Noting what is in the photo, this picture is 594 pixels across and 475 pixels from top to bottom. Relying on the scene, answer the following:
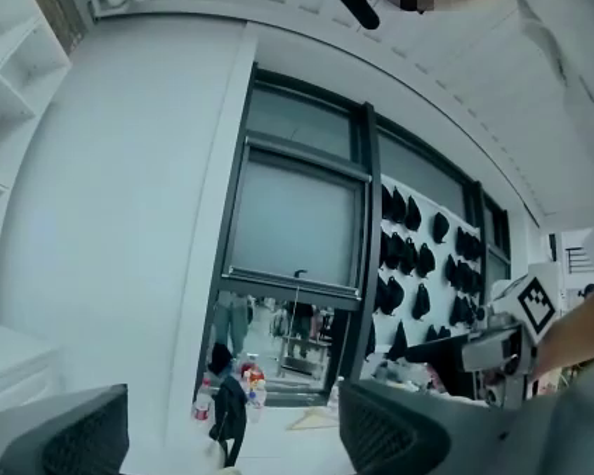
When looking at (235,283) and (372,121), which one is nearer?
(235,283)

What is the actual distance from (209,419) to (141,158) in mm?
1164

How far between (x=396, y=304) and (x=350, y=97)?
1566 mm

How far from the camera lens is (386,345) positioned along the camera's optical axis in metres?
1.414

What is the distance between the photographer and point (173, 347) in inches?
23.32

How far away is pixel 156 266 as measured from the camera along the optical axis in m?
0.634

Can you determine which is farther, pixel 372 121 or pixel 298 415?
pixel 372 121

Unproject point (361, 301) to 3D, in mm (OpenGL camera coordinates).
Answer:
(405, -374, -1281)

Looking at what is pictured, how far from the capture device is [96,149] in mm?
621

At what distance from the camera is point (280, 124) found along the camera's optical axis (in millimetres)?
1498

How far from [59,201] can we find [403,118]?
2.418m

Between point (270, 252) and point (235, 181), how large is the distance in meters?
0.426

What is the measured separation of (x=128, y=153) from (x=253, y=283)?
0.840 meters

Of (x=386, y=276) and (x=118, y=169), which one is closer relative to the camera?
(x=118, y=169)

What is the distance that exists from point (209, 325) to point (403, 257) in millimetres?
1385

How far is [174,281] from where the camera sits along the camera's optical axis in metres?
0.649

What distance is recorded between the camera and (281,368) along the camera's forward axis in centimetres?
115.2

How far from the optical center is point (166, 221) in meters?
0.683

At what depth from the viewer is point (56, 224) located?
0.493 meters

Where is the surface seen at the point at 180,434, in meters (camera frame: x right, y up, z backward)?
(-0.403, -0.763, -0.506)

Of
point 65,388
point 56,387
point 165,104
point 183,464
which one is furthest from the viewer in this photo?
point 165,104

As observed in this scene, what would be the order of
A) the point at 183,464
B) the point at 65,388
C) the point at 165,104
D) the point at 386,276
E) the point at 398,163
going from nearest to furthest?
the point at 65,388, the point at 183,464, the point at 165,104, the point at 386,276, the point at 398,163

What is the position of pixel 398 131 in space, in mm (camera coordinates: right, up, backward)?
(935, 957, -1897)
